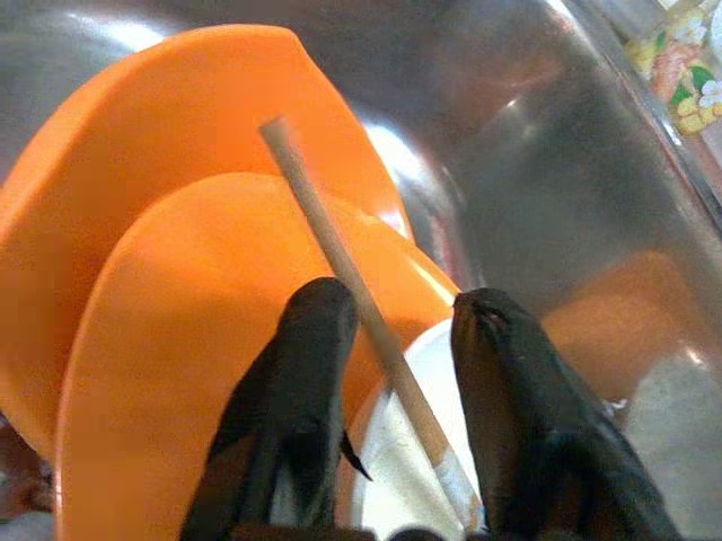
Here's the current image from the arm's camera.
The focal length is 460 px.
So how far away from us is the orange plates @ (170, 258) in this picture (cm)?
15.7
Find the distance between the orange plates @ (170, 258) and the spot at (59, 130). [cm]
5.0
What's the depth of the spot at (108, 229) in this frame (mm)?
143
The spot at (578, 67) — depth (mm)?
268
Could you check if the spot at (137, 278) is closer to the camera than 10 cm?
no
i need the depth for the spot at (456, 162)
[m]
0.324
